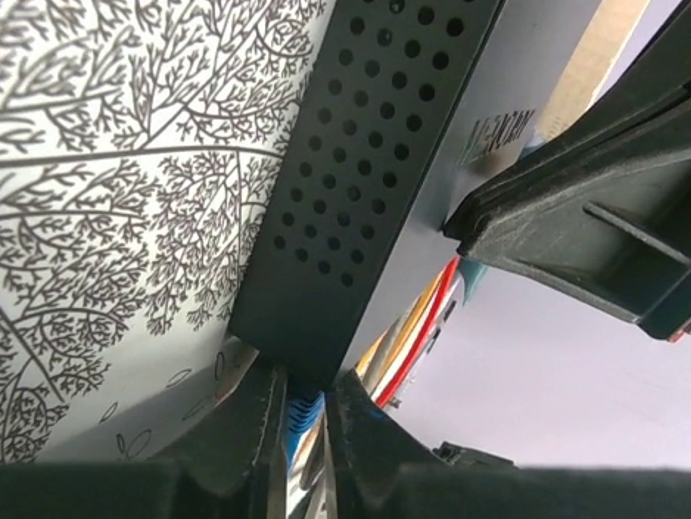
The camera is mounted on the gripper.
Tell me which of the point at (497, 444) and the point at (11, 341) is more distant from the lens. -> the point at (497, 444)
How far is the point at (89, 126) from where the picture was taken? Use mm. -> 60 mm
Am I right that the point at (267, 474) is closer to the camera than the point at (682, 36), or not? (yes/no) -> yes
Would you say the point at (174, 168) is behind the point at (678, 331), depth-wise, from the camera's view? (yes/no) -> no
distance the point at (267, 474) and the point at (682, 36)
Use mm. -> 167 mm
